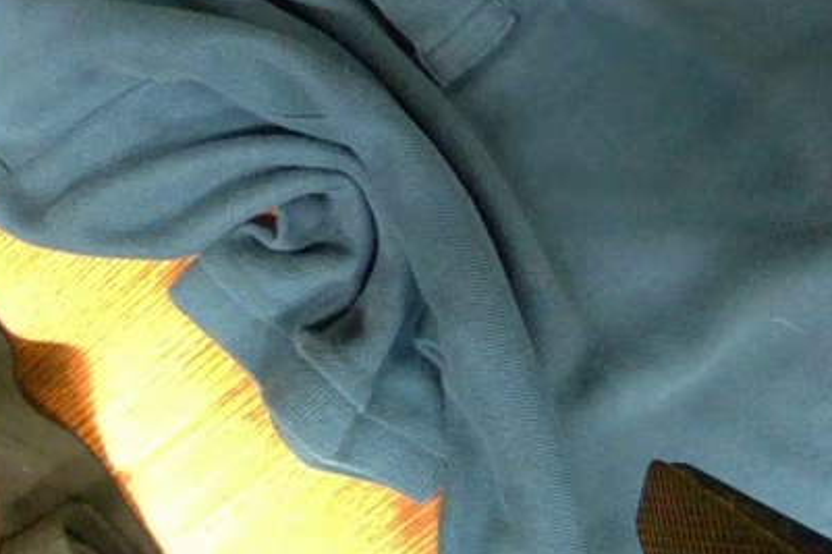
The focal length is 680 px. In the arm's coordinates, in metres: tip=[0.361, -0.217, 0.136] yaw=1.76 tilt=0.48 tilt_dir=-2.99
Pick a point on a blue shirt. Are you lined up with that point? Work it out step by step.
Blue shirt: pixel (594, 102)
Where the gripper would land: (325, 380)
Error right in the image ≈ 0.095 m
Error up in the image ≈ 0.094 m
Image right, in the arm's axes = (cos(yaw), sin(yaw)) = (cos(1.76), sin(1.76)) = (-0.188, 0.982)
Image up, in the arm's axes = (-sin(yaw), cos(yaw)) = (-0.982, -0.188)
Move = error right × image right + error up × image up = 0.095 × (-0.188, 0.982) + 0.094 × (-0.982, -0.188) = (-0.110, 0.076) m
Goal = tip + move = (0.361, -0.217) + (-0.110, 0.076) = (0.251, -0.141) m
Distance to move = √((-0.110)² + 0.076²) = 0.134 m
Lined up (within 0.02 m)? 0.134 ≥ 0.02, so no
